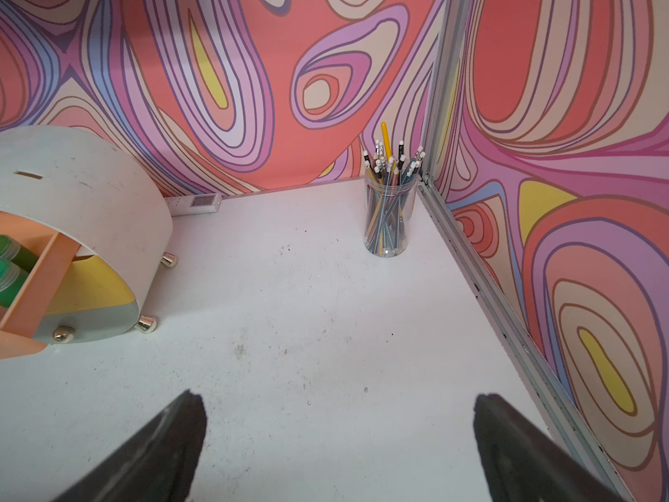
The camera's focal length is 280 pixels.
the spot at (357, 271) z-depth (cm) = 51.2
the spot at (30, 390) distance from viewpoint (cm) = 42.0
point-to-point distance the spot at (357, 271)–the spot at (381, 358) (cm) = 15.5
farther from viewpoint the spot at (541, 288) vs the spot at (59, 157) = spot at (541, 288)
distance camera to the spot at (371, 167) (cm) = 42.8
